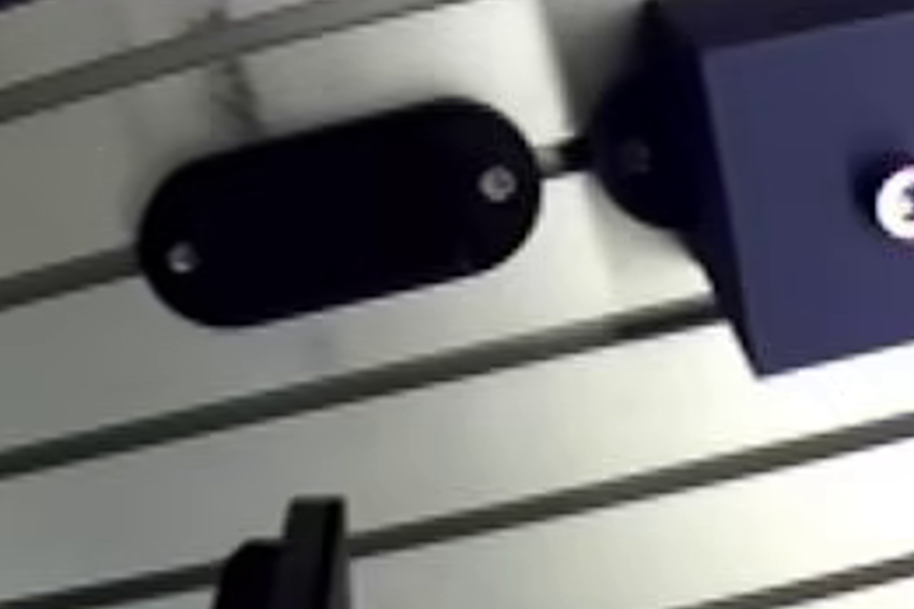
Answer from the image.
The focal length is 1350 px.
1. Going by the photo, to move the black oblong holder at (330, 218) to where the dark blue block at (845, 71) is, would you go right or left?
right
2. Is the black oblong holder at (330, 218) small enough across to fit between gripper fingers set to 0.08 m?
yep
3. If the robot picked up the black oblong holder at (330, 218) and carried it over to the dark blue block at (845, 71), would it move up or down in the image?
up
